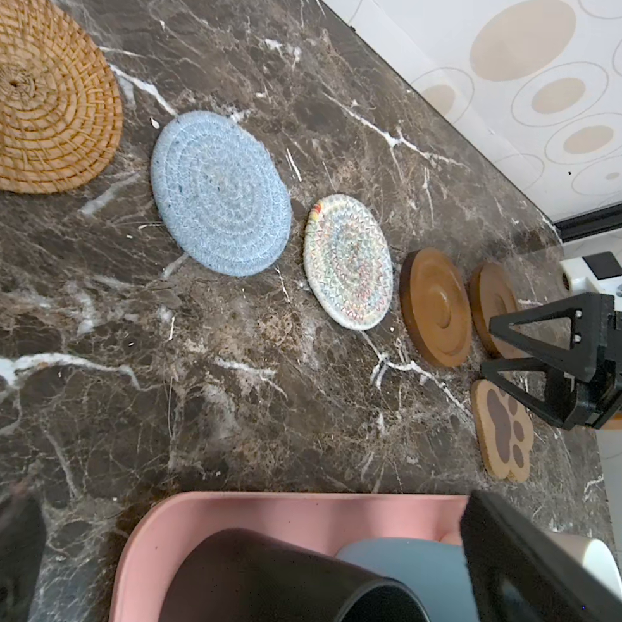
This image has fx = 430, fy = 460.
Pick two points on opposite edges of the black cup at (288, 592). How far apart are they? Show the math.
Physical size ≈ 10.9 cm
Edge pixels: (167, 592), (411, 592)
Apparent size = 411 - 167 = 244 px
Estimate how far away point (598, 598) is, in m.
0.065
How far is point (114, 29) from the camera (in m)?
0.259
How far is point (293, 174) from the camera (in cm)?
33.3
